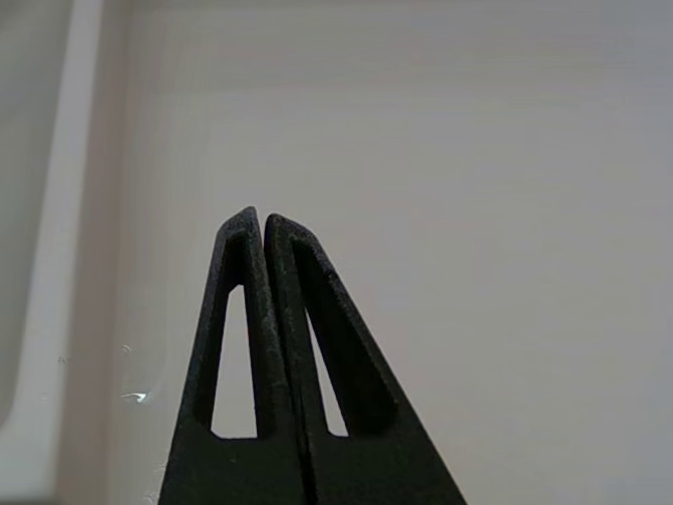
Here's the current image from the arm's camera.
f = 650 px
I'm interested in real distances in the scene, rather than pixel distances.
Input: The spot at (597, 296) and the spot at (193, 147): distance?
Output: It comes to 8.0 inches.
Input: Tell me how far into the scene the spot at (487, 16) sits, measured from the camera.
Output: I'd say 16.2 inches.
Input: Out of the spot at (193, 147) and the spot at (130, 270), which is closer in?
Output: The spot at (130, 270), it seems.
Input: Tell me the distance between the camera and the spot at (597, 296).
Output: Depth: 12.2 inches.
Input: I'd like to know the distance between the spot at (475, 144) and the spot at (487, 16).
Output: I get 4.2 inches.
